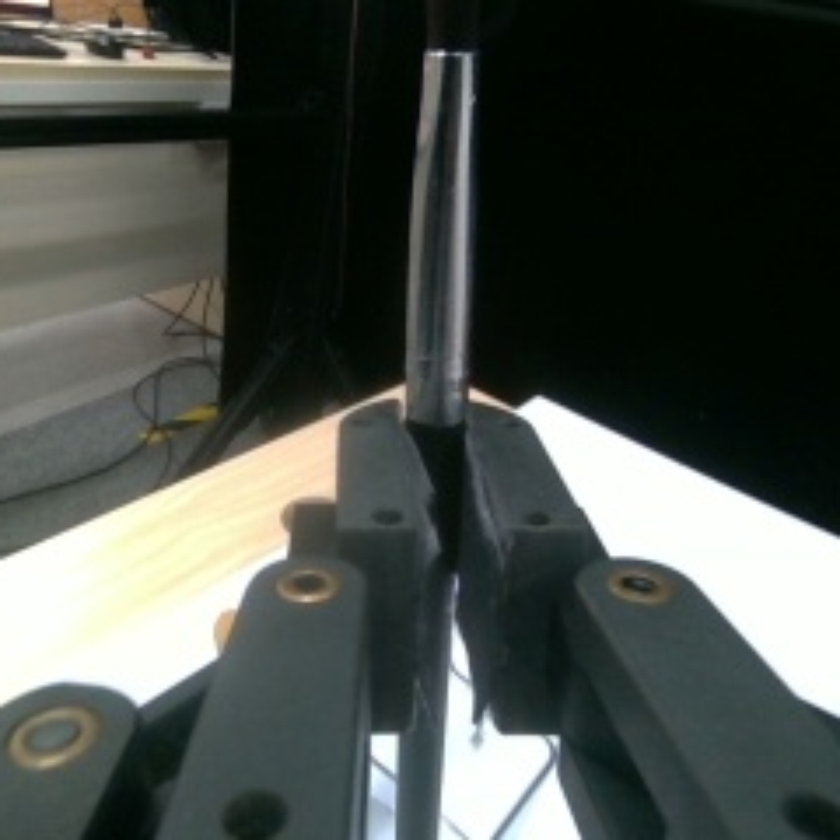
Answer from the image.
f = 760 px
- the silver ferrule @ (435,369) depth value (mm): 96
